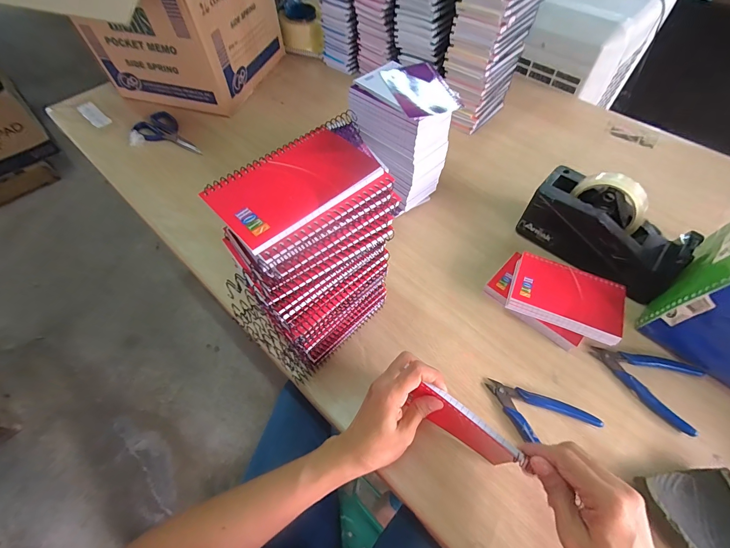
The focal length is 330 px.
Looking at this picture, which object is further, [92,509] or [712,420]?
[92,509]

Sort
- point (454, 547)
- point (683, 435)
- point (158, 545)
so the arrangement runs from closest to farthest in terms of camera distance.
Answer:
1. point (158, 545)
2. point (454, 547)
3. point (683, 435)

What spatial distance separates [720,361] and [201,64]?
945mm

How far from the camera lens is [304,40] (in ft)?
2.996

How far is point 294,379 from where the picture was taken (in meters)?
0.406

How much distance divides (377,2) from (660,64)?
2148 millimetres

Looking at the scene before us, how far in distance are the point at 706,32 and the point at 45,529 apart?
3.542 m

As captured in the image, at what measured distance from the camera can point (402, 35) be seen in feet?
2.174

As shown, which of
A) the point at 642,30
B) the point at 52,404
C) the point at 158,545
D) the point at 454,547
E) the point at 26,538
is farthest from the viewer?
the point at 52,404

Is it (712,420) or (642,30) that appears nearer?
(712,420)

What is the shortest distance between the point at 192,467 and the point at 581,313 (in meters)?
1.354

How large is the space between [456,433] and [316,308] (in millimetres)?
221

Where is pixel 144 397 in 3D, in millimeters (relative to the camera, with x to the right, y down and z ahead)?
(-887, 497, 1339)

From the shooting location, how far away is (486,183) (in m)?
0.598

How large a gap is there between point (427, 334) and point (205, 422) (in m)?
1.178

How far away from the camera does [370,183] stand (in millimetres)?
279

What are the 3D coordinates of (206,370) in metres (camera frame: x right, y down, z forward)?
(-0.654, 0.398, 1.377)

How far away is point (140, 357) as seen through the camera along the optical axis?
4.702 ft

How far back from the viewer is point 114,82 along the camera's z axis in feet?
2.617

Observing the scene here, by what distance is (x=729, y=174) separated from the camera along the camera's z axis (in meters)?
0.621

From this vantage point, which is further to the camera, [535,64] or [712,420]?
[535,64]

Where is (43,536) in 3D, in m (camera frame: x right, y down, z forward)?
(-1.082, 0.882, 1.122)

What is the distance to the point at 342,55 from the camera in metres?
0.830
